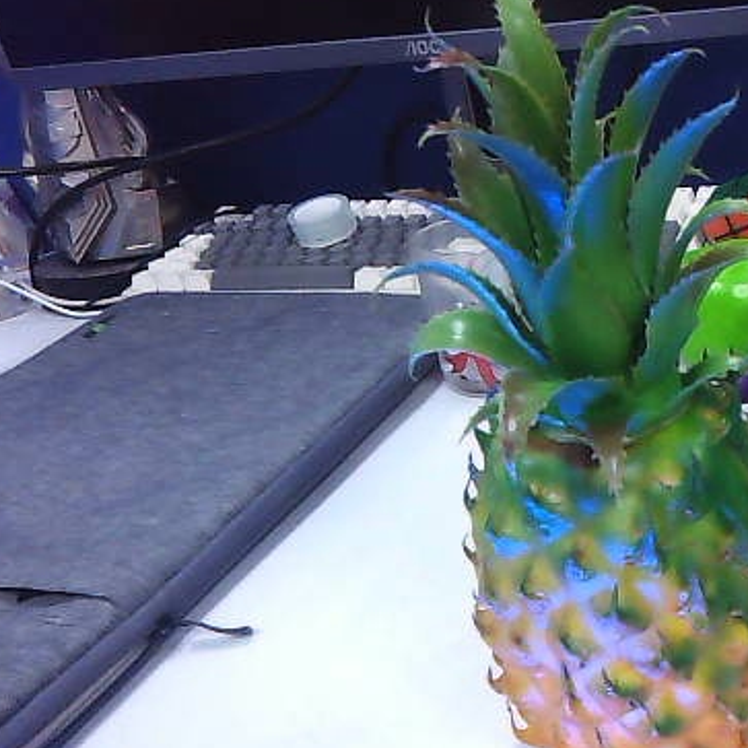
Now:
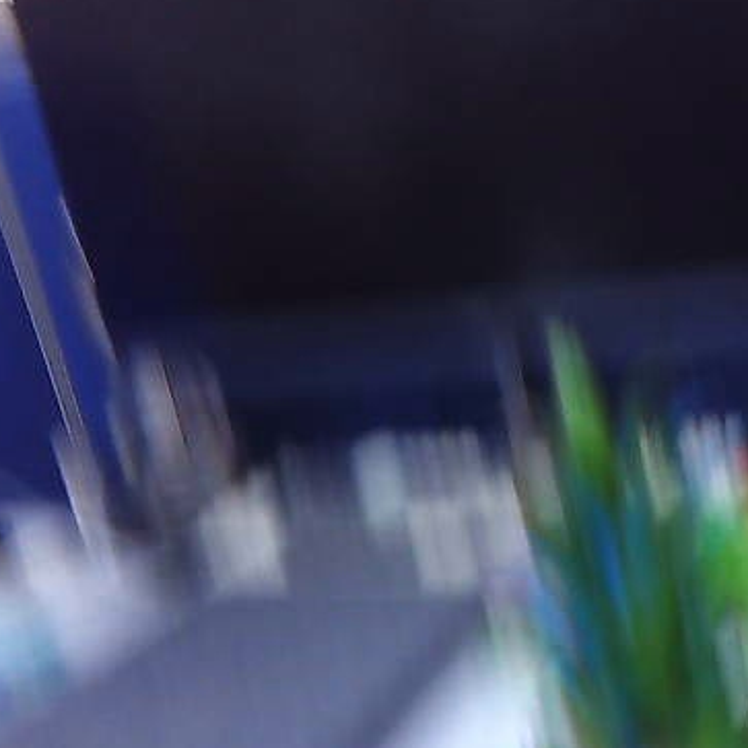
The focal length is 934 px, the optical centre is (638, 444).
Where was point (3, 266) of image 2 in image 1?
out of view
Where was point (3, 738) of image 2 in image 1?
out of view
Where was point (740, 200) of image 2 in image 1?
out of view
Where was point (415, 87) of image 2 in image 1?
out of view
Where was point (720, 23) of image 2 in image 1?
out of view
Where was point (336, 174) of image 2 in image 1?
out of view
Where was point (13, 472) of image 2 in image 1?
out of view
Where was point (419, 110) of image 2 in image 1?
out of view
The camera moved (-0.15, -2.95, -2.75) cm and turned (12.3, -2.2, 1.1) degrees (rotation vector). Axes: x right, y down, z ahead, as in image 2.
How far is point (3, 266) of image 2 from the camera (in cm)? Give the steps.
Match in image 1: out of view, so can't triangulate
Depth ≈ 89.9 cm
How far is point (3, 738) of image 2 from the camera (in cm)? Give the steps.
Match in image 1: out of view, so can't triangulate
Depth ≈ 51.3 cm
